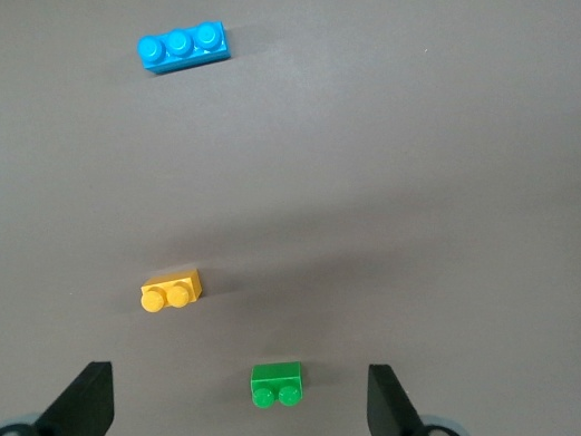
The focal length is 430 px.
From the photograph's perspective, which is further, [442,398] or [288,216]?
[442,398]

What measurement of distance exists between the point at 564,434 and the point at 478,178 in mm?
371

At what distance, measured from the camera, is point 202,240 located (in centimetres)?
54.1

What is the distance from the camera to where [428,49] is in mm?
506

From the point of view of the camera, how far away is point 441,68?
1.673 ft

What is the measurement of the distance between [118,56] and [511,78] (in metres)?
0.464

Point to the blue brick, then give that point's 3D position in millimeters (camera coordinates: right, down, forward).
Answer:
(184, 47), at (-113, -182, 450)

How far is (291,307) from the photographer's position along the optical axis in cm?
55.9

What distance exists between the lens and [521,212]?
0.542 meters

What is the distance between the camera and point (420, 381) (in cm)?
58.2

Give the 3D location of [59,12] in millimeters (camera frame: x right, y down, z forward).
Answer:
(-272, -242, 488)

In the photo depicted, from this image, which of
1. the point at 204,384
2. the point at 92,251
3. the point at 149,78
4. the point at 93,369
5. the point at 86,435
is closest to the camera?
the point at 86,435

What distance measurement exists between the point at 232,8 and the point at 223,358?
43.7cm

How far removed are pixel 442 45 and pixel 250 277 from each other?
1.184ft

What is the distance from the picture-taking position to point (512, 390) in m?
0.587

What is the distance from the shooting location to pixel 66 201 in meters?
0.529

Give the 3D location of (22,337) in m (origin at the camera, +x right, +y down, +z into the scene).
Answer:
(-0.359, 0.160, 0.561)

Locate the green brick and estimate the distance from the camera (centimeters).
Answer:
[278, 385], 53.6 centimeters

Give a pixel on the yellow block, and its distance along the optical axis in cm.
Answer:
(173, 292), 49.6 cm

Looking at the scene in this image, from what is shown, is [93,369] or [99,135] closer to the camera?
[93,369]
